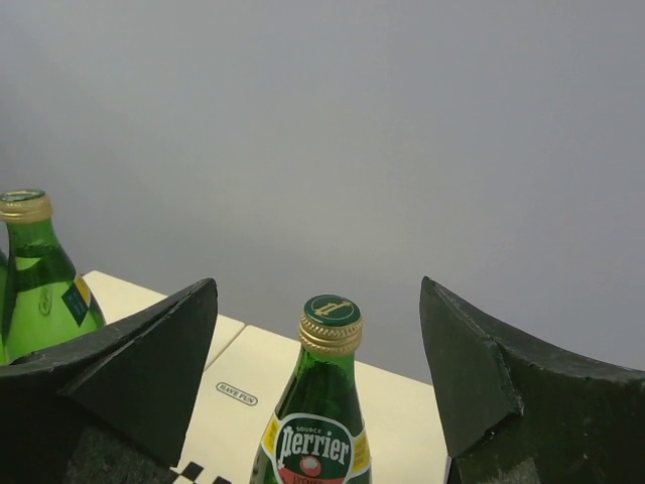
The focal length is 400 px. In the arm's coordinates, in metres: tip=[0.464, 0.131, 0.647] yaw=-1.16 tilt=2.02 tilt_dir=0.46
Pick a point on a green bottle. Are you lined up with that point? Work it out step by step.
Green bottle: at (52, 308)
Spot straight below the gripper: (302, 419)
Error right in the image ≈ -0.181 m
Error up in the image ≈ 0.101 m
Image right, in the arm's axes = (cos(yaw), sin(yaw)) = (cos(-1.16), sin(-1.16)) = (0.399, -0.917)
Image up, in the arm's axes = (-sin(yaw), cos(yaw)) = (0.917, 0.399)
Move = error right · image right + error up · image up = -0.181 · (0.399, -0.917) + 0.101 · (0.917, 0.399) = (0.020, 0.206) m
Goal = tip + move = (0.464, 0.131) + (0.020, 0.206) = (0.484, 0.337) m
Distance to move = √(0.020² + 0.206²) = 0.207 m
Lined up (within 0.02 m)? 0.207 ≥ 0.02, so no
